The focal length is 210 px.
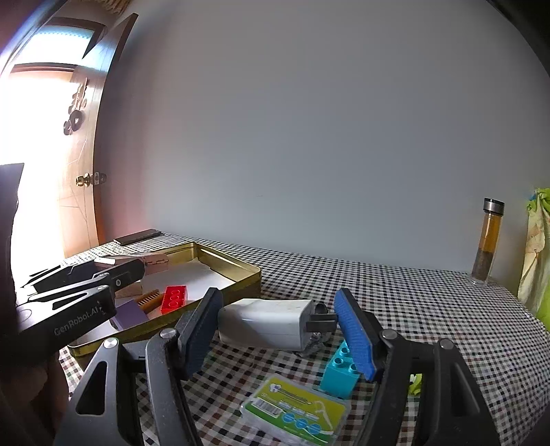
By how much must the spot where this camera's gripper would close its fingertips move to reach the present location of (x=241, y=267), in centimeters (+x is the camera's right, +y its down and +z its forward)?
(-6.0, 1.5, 20.6)

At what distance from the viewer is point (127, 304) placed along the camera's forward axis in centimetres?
19.7

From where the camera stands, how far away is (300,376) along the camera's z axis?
7.00 inches

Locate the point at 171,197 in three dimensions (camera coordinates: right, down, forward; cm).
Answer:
(-35.3, -12.7, 63.2)

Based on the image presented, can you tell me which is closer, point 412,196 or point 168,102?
point 412,196

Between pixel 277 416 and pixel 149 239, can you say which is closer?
pixel 277 416

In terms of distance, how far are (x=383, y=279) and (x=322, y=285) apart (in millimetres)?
139

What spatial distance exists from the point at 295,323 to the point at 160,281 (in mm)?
323

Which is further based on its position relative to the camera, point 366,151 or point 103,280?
point 366,151

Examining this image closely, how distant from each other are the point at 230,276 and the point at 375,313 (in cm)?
25.0

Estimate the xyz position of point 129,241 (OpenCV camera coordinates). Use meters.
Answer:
(-0.434, 0.016, 0.509)

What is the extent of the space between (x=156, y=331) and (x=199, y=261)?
25.1cm

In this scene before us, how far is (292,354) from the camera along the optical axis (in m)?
0.208

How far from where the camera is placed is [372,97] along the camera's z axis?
1.270 feet

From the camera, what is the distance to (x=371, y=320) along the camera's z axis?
7.6cm

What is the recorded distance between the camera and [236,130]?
1.681 feet

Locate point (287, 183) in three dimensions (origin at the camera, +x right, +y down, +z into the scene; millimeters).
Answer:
(25, -128, 505)

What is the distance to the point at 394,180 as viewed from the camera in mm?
423

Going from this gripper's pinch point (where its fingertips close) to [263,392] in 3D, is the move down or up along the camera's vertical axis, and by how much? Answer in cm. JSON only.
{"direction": "down", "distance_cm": 8.8}

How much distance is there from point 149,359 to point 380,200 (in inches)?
19.67

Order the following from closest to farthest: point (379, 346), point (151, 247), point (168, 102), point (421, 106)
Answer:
1. point (379, 346)
2. point (421, 106)
3. point (151, 247)
4. point (168, 102)

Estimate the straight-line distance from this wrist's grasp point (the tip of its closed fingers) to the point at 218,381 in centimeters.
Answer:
12.4

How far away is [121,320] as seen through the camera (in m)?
0.176

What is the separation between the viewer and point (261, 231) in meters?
0.558

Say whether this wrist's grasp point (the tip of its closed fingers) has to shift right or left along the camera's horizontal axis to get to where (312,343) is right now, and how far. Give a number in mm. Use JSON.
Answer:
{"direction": "right", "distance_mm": 36}

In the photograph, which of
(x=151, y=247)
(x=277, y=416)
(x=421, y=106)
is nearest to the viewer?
(x=277, y=416)

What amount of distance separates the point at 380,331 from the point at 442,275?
49.7 centimetres
